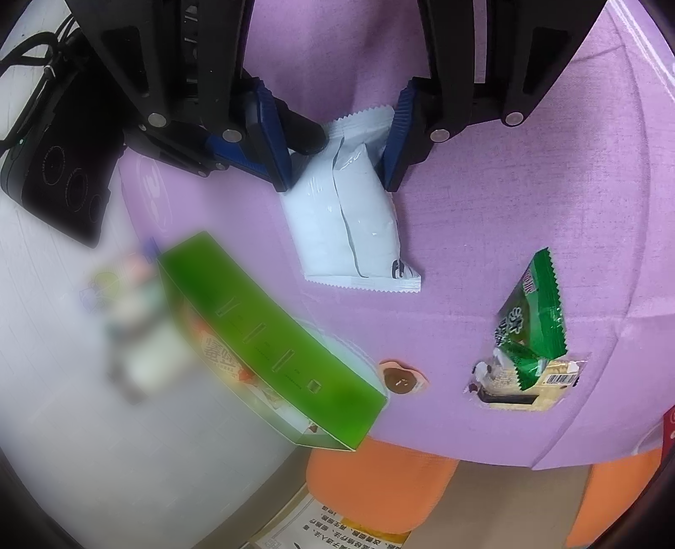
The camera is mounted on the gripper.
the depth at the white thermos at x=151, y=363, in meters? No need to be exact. 0.39 meters
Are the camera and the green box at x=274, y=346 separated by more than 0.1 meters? yes
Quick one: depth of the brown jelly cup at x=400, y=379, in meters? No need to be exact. 0.19 meters
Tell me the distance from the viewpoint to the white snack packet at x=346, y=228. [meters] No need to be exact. 0.12 meters
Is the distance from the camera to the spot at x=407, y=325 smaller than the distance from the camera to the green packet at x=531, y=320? no
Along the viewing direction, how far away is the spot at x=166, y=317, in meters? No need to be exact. 0.47 meters
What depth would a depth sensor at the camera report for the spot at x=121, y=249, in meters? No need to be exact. 0.44 meters
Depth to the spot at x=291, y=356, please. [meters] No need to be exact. 0.23 meters
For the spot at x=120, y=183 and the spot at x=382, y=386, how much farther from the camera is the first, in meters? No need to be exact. 0.20 meters
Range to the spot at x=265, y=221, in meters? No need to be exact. 0.20 meters
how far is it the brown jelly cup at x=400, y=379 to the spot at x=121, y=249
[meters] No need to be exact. 0.61 meters
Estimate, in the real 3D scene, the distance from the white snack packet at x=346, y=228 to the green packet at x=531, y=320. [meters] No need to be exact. 0.10 meters
